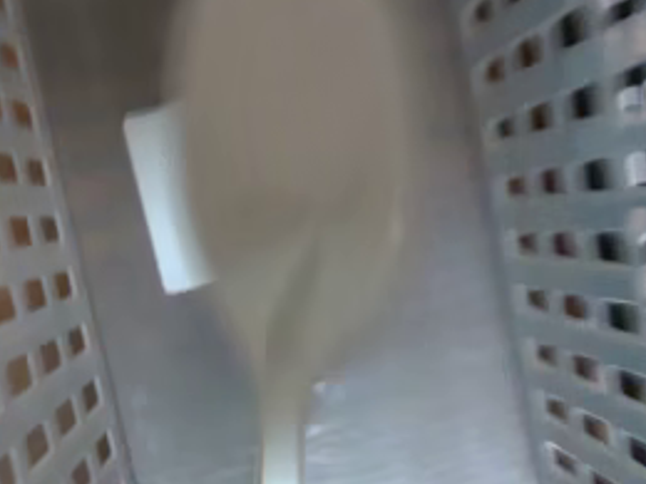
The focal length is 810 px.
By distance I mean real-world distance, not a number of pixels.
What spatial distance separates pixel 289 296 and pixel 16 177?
7.2 centimetres

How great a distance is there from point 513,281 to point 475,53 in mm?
56

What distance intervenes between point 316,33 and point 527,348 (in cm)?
9.3

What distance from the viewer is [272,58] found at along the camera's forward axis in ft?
0.66

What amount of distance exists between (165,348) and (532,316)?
0.09m

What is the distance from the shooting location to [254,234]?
7.95 inches

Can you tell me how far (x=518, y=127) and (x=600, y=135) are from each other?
34 millimetres

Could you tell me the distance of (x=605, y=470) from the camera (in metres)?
0.17

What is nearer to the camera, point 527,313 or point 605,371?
point 605,371

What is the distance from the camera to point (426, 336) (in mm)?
207

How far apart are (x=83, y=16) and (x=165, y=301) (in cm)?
7.3

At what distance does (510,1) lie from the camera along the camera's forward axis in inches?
7.11

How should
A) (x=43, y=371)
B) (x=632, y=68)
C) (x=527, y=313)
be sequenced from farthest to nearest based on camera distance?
(x=527, y=313) → (x=43, y=371) → (x=632, y=68)

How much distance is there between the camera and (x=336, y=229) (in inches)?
7.96

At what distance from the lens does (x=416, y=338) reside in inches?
8.15

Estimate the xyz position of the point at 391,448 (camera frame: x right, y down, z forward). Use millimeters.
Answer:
(18, 54, 207)

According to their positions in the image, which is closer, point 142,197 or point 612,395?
point 612,395

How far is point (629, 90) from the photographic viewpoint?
0.14 meters

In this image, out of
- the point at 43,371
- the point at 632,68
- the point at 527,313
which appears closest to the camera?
the point at 632,68

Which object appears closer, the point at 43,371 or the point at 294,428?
the point at 43,371

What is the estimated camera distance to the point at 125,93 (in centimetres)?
20.0

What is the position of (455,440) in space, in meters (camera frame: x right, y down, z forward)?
(0.034, 0.052, 0.208)

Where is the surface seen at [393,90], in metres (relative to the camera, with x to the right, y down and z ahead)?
(0.017, -0.037, 0.204)
